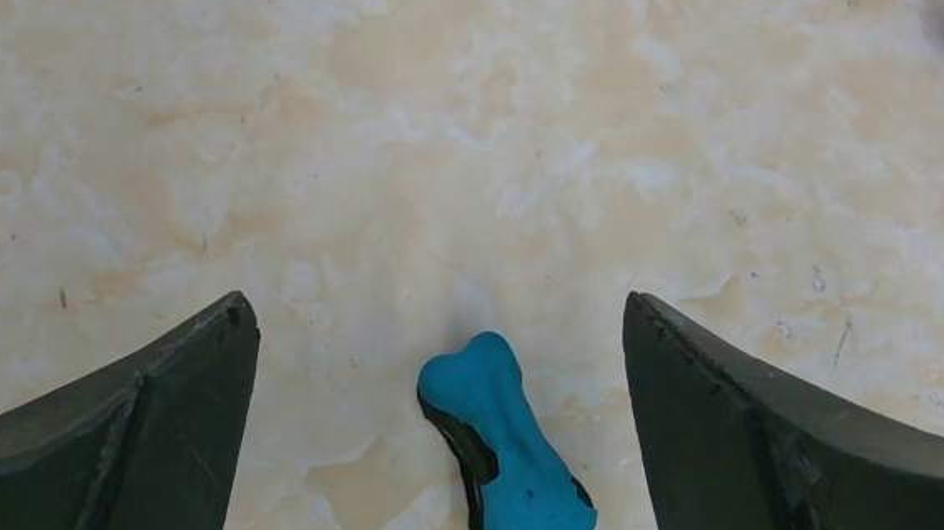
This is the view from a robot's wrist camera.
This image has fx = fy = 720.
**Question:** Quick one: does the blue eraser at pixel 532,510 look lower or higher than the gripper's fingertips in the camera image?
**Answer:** The blue eraser at pixel 532,510 is lower in the camera image.

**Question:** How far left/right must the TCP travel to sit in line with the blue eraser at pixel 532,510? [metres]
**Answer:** Estimate: 0.030 metres to the right.

